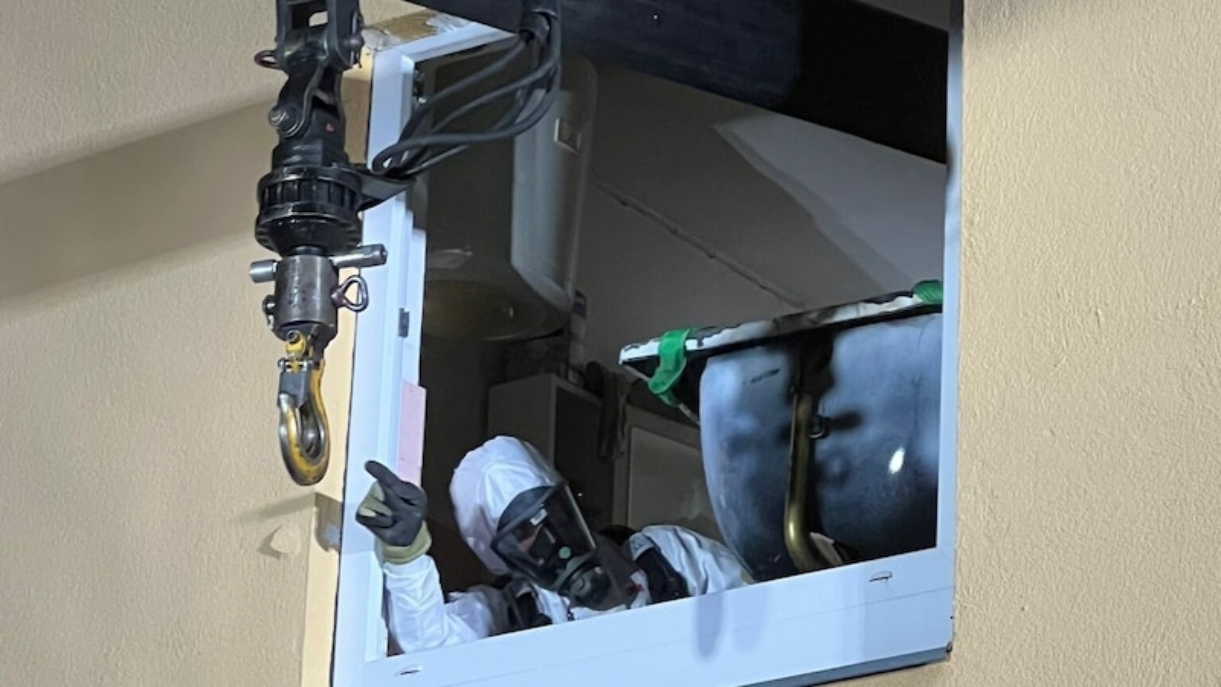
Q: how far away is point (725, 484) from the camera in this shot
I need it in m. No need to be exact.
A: about 4.9 m
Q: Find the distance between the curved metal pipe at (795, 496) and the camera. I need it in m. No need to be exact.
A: about 4.7 m
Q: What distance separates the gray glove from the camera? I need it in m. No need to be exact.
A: about 4.9 m
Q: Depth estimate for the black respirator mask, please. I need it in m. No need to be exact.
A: about 4.9 m
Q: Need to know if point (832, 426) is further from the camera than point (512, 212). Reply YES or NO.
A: NO
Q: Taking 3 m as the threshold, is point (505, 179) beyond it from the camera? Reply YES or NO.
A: YES
